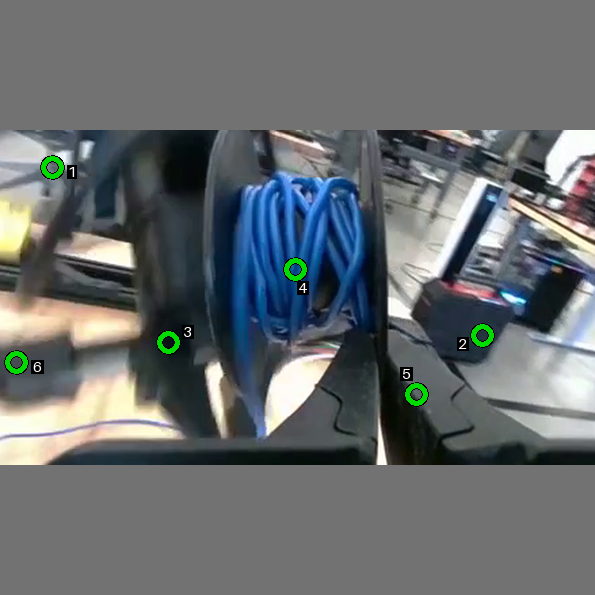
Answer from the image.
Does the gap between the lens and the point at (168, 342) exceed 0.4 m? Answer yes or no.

No.

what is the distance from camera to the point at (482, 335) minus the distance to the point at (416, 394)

2.239 m.

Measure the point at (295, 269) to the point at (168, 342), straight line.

0.121 m.

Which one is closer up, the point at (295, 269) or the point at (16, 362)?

The point at (295, 269).

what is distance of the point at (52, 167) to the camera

2.539 m.

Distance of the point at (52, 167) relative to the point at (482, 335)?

2.590 m.

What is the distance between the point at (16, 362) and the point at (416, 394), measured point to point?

0.192 m.

